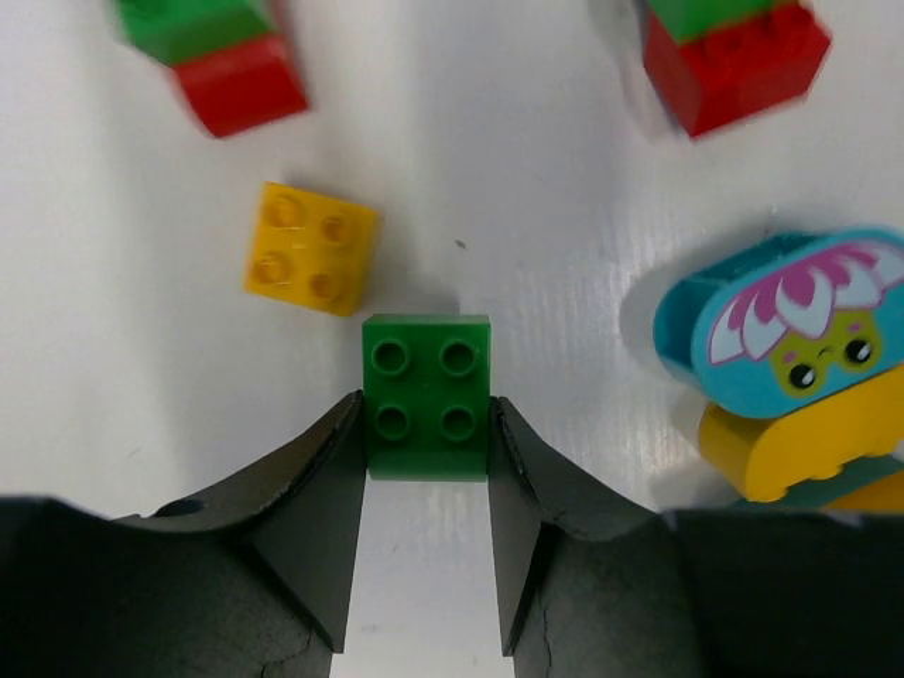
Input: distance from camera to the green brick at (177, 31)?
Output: 0.129 m
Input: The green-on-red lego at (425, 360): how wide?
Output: 0.031 m
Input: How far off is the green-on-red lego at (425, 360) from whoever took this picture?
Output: 0.135 m
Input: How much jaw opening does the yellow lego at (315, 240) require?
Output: 0.032 m
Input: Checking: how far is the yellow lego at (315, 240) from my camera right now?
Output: 0.153 m
